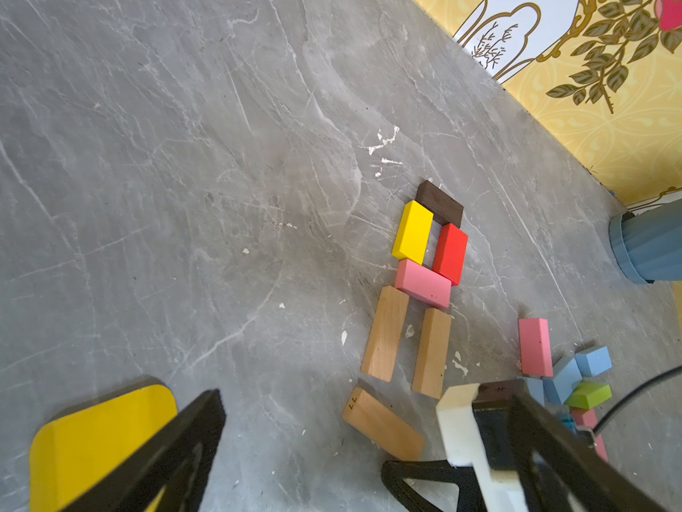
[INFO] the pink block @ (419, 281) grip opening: 3 cm
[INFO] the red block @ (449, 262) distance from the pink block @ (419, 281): 5 cm
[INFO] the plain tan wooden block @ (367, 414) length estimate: 8 cm
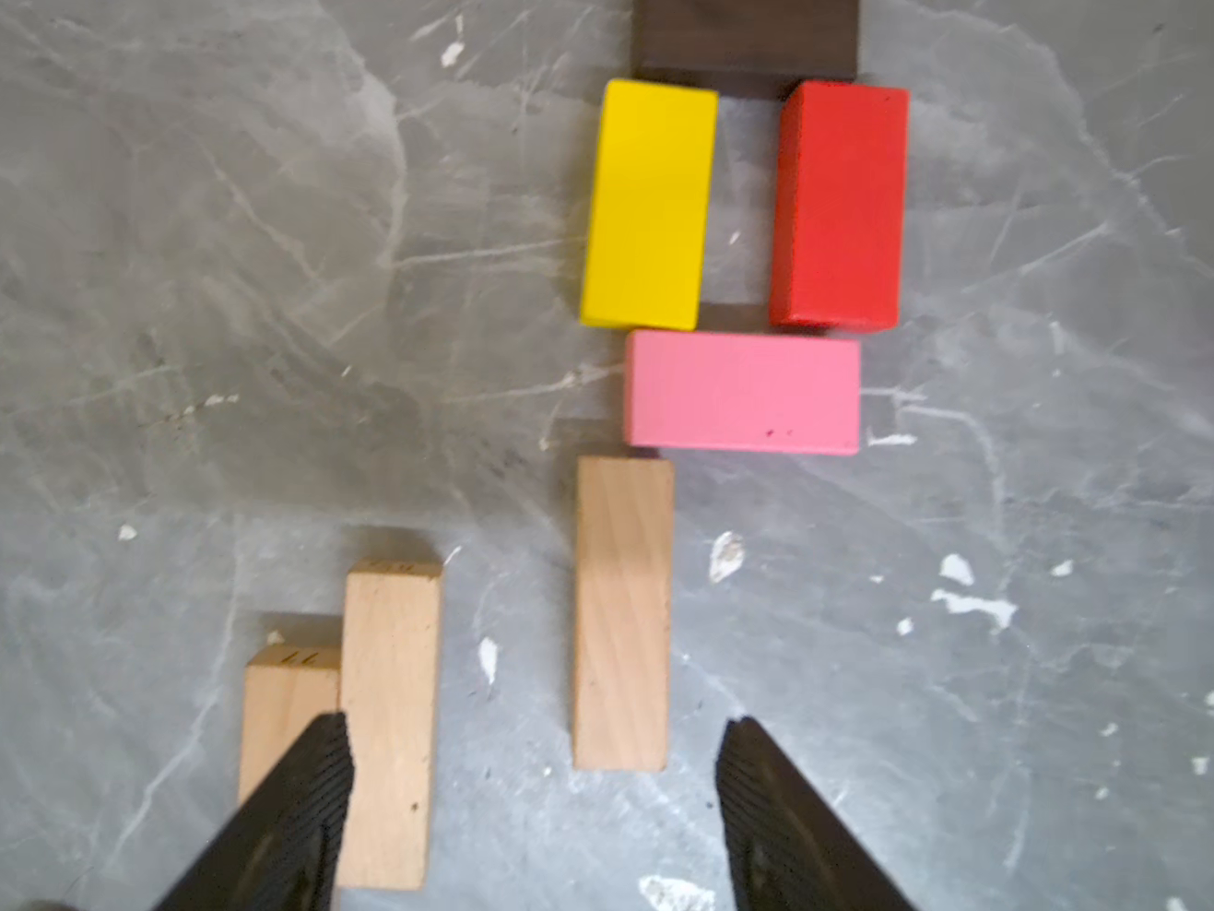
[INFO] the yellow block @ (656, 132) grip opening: 3 cm
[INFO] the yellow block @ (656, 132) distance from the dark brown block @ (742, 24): 4 cm
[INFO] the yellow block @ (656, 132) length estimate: 6 cm
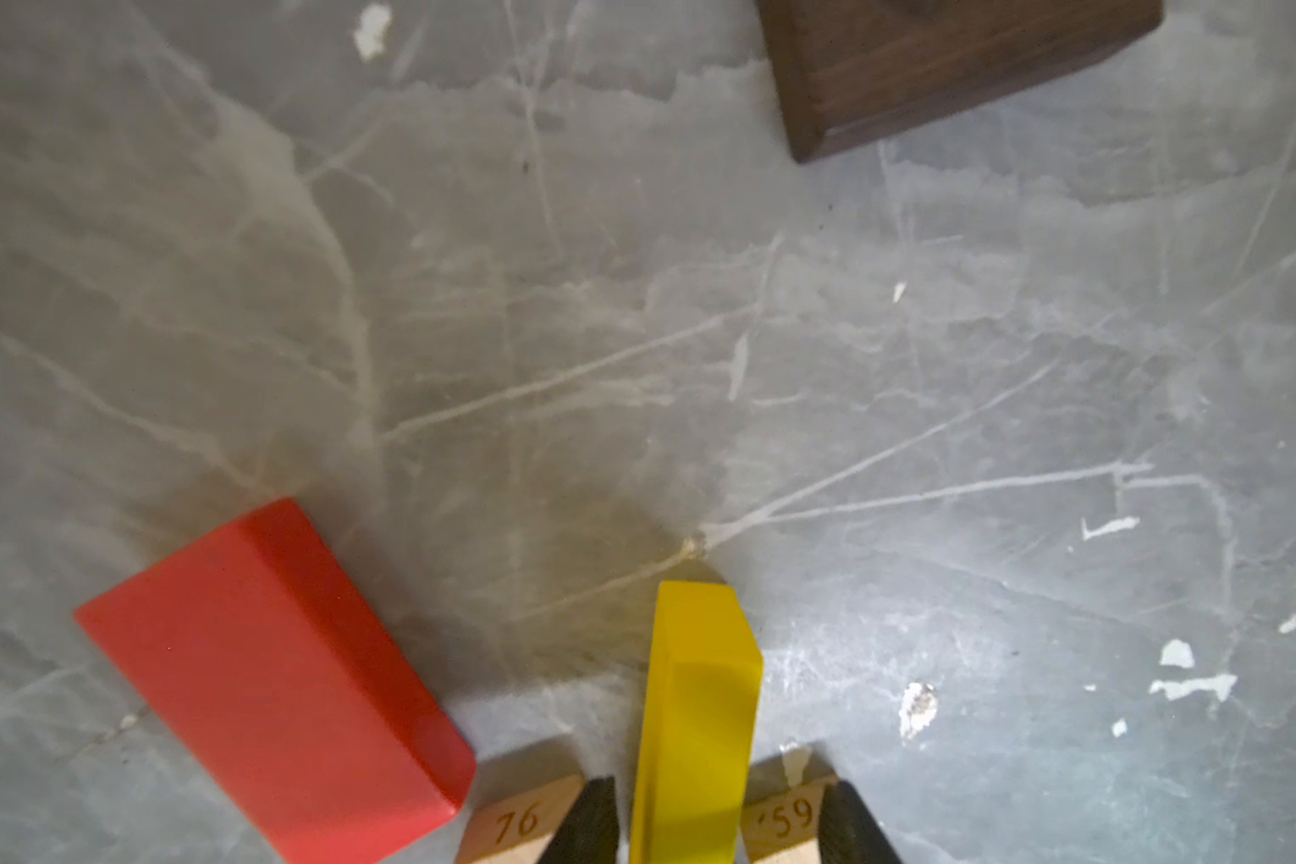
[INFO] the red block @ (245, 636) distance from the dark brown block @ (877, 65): 13 cm
